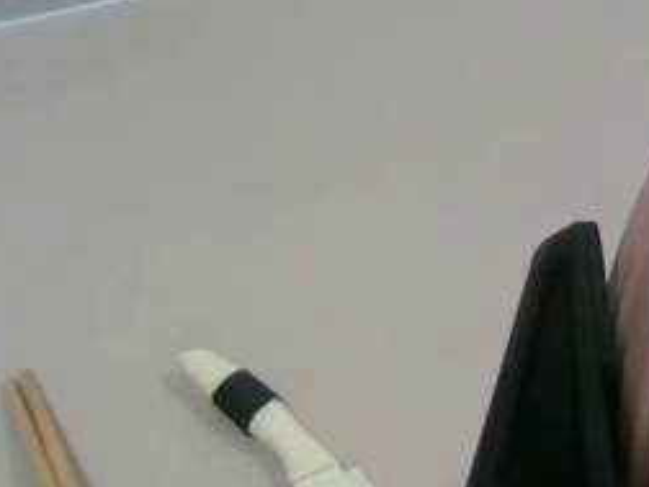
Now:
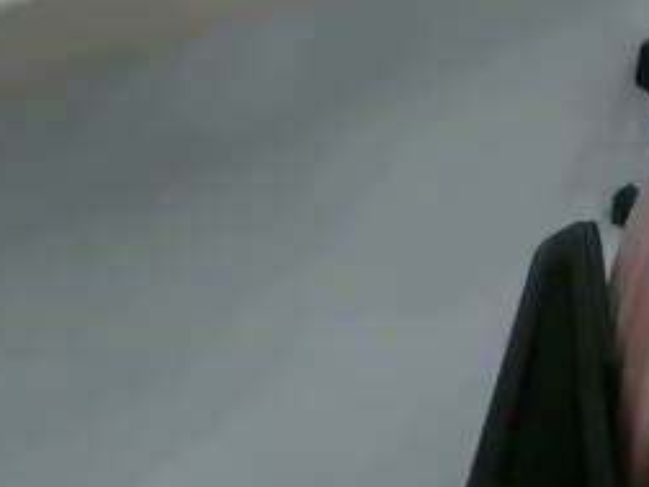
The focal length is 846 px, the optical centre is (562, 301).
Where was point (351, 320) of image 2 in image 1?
out of view
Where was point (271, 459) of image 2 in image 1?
out of view
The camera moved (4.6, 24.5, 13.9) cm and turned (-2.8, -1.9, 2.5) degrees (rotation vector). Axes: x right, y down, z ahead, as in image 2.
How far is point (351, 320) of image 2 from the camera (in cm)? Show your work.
Same point in image 1: out of view, so can't triangulate
Depth by eye: about 32.8 cm
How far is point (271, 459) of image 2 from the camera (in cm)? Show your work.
Same point in image 1: out of view, so can't triangulate
Depth by eye: about 35.1 cm
